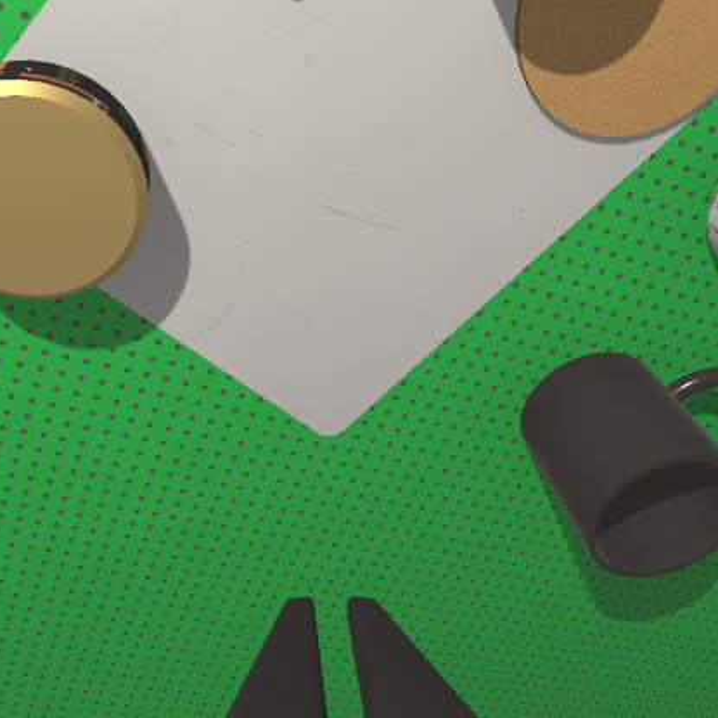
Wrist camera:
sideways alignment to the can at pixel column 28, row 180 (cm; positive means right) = -9.3
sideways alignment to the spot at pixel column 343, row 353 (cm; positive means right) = +2.8
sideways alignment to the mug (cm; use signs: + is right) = +15.1
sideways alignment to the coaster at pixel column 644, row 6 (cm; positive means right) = +13.7
